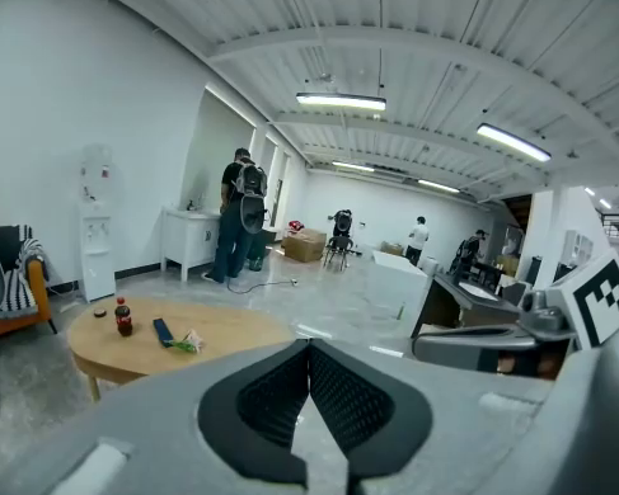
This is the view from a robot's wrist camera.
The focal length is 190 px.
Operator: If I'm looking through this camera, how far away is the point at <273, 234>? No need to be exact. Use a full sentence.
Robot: The depth of the point at <273, 234> is 3.8 m.
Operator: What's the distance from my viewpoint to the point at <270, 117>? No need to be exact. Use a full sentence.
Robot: In this image, the depth of the point at <270, 117> is roughly 3.2 m.
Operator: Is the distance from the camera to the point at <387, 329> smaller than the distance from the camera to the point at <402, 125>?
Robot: yep
